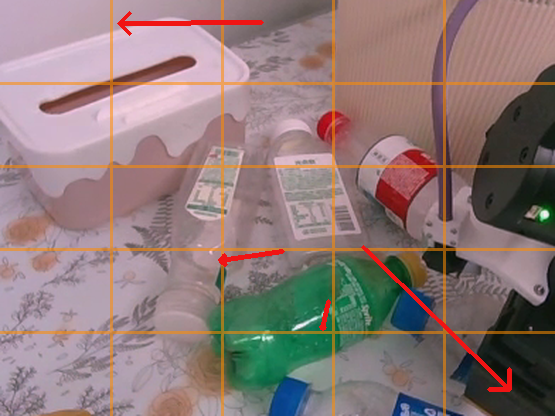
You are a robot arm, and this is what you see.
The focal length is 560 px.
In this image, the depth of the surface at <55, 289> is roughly 0.427 m.
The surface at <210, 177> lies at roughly 0.432 m from the camera.
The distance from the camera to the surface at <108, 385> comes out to 0.377 m.
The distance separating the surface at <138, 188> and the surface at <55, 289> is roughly 0.099 m.
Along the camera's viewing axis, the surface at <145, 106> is 0.440 m out.
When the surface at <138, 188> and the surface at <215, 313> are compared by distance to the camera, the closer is the surface at <215, 313>.
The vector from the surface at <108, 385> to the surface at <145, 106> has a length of 0.205 m.
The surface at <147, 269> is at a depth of 0.443 m.
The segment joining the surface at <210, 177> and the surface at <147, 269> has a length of 0.087 m.
